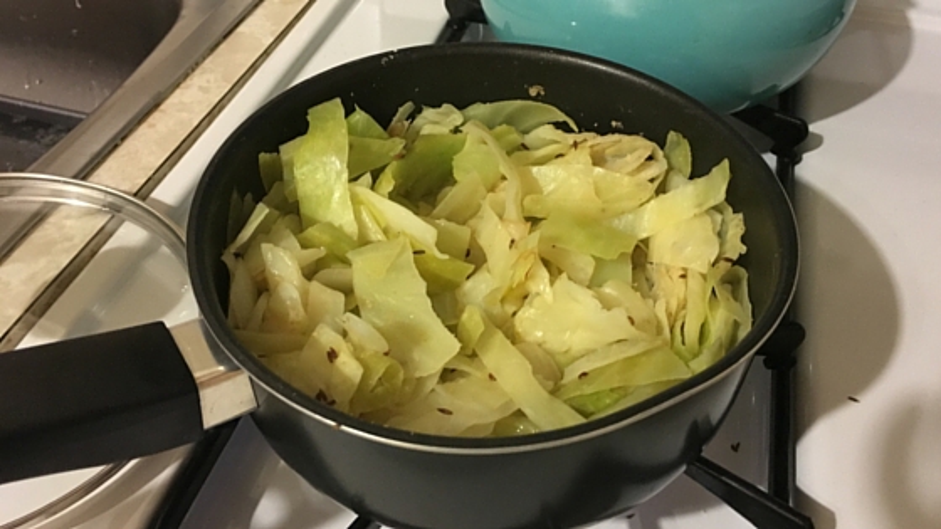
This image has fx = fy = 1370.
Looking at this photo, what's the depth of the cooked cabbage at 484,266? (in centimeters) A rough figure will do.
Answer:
Its depth is about 45 centimeters.
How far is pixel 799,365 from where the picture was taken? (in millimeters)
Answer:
Around 459 millimeters.
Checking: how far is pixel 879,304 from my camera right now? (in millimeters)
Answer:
479 millimeters or so.
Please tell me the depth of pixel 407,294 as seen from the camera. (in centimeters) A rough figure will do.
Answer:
Pixel 407,294 sits about 42 centimeters away.
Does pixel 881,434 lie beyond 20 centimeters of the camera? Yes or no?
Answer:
Yes
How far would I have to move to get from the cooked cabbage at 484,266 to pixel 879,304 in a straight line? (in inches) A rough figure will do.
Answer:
approx 6 inches
